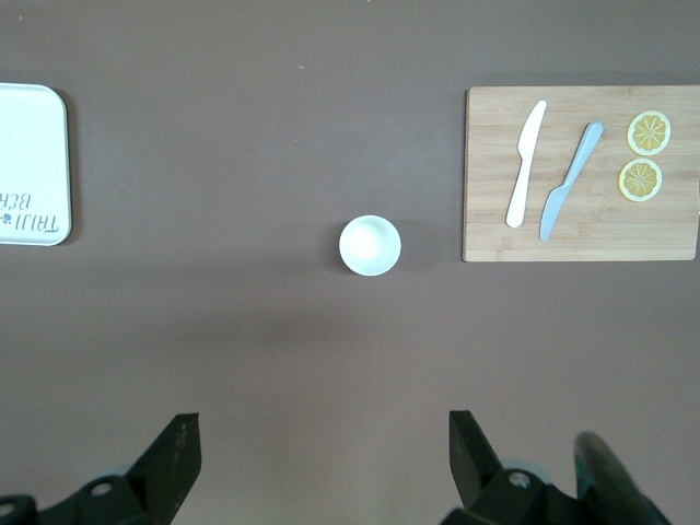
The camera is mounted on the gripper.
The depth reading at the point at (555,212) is 0.587m.
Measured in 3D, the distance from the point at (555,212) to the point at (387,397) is 0.361m.
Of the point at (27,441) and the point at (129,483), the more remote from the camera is the point at (27,441).
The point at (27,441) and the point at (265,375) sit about 0.391m from each other.
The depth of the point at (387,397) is 0.642m.
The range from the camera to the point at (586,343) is 0.629m.
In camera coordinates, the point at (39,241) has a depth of 0.606m.
